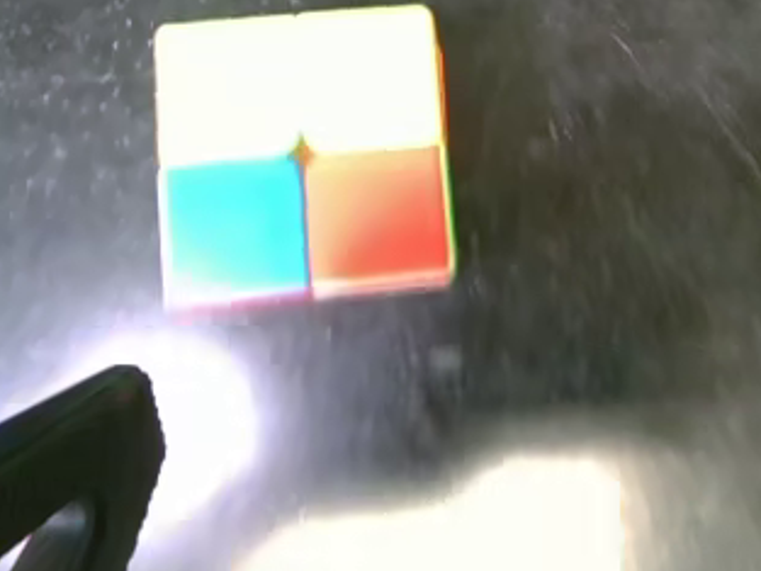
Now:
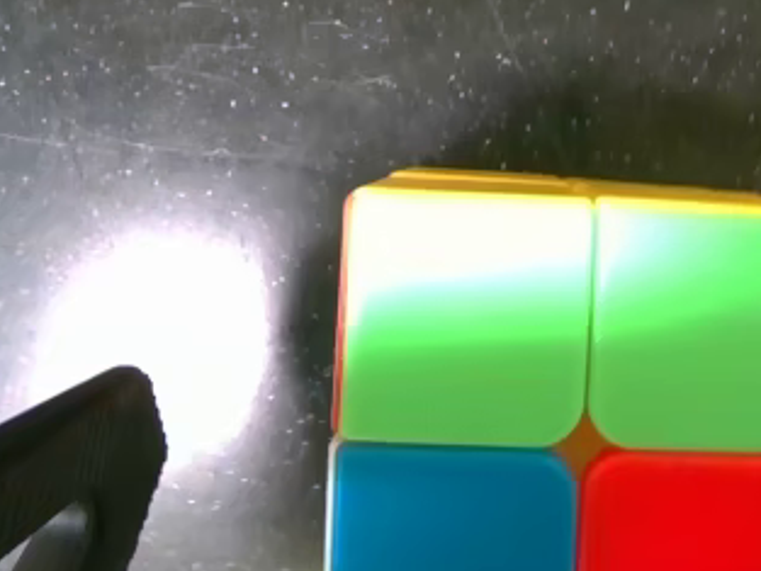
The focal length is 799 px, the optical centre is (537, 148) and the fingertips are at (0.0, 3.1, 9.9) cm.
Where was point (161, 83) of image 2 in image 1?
[65, 37]
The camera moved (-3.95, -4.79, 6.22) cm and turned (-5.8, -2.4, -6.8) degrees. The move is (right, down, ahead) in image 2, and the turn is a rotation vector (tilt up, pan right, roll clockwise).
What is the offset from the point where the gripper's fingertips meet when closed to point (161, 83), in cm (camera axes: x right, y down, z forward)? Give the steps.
Match in image 1: (65, 37)
Lens distortion: small
Without the rotation = (65, 37) rotated by (5.8, 2.4, 6.8) degrees = (120, -97)
Parallax in y = -97 - 83 = -180 px
Pixels from centre = -97 - 148 = -245 px
Depth = (focal length × move down - pixels from centre × move ahead) / parallax = (799 × (-4.79) - (-245) × 6.22) / (-180) = (-3827.21 - (-1523.9)) / (-180) = -2303.31 / (-180) = 12.8 cm
Right of the camera = (x - centre x) × depth / focal length = (161 - 537) × 12.8 / 799 = -6.0 cm
Down from the camera = (y - centre y) × depth / focal length = (83 - 148) × 12.8 / 799 = -1.0 cm
Offset = (right, down, depth) - fingertips = (-6.0, -1.0, 12.8) - (0.0, 3.1, 9.9) = (-6.0, -4.1, 2.9) cm
Between the fingers? no
